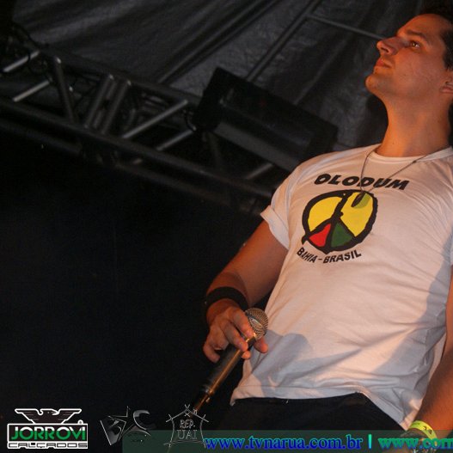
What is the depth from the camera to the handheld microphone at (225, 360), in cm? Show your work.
Edges: (257, 308), (197, 413)
Real size across the line of sight ~ 20.9 cm
Size in pixels = sqrt((257 - 197)**2 + (413 - 308)**2) = 121 px
Focal length ~ 1700 px
Depth = focal length * real size / size in pixels = 1700 * 20.9 / 121 = 293.6 cm
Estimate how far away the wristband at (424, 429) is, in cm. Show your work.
Edges: (409, 425), (437, 436)
Real size across the line of sight ~ 4.9 cm
Size in pixels = sqrt((437 - 409)**2 + (436 - 425)**2) = 30 px
Depth = focal length * real size / size in pixels = 1700 * 4.9 / 30 = 277.7 cm
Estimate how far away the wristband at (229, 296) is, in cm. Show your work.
Edges: (203, 302), (246, 298)
Real size across the line of sight ~ 7.2 cm
Size in pixels = sqrt((246 - 203)**2 + (302 - 298)**2) = 43 px
Depth = focal length * real size / size in pixels = 1700 * 7.2 / 43 = 284.7 cm
